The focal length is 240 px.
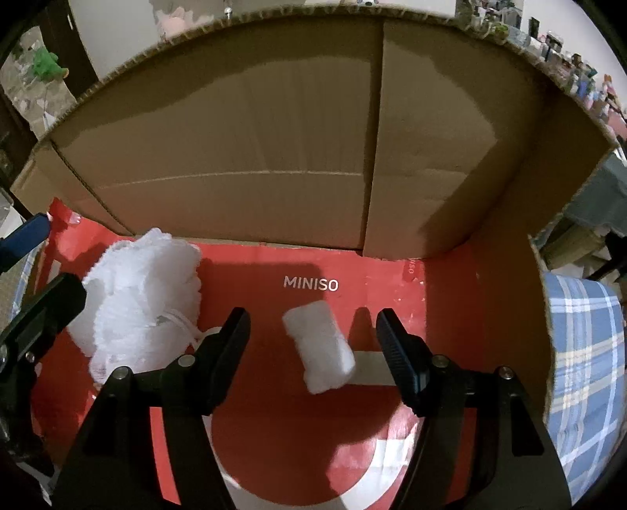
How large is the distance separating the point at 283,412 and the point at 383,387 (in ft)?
0.233

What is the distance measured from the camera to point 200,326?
0.172 m

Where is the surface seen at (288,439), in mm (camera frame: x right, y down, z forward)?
(-16, 130, 129)

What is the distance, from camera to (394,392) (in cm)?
13.9

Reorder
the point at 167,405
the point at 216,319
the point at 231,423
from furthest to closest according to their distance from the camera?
the point at 216,319
the point at 231,423
the point at 167,405

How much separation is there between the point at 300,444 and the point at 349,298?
11.4cm

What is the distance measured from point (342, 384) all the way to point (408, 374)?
8.6 cm

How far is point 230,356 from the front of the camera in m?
0.087

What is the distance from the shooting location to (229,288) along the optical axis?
18.4 centimetres

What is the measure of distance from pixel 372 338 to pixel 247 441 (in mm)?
119

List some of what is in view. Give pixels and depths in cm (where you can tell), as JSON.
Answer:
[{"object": "small white foam roll", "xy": [319, 349], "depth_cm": 15.5}, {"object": "blue plaid cloth", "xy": [584, 373]}, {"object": "red bag", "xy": [309, 263]}, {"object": "puff", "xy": [136, 306]}]

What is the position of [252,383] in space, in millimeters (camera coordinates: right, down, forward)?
(-43, 96, 151)

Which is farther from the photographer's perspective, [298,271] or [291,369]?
[298,271]

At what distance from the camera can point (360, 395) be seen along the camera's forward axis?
0.142 m

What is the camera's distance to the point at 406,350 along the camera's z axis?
0.266 ft

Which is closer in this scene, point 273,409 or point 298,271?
point 273,409

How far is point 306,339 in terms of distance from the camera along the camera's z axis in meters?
0.160

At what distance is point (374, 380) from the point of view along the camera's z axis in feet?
0.476
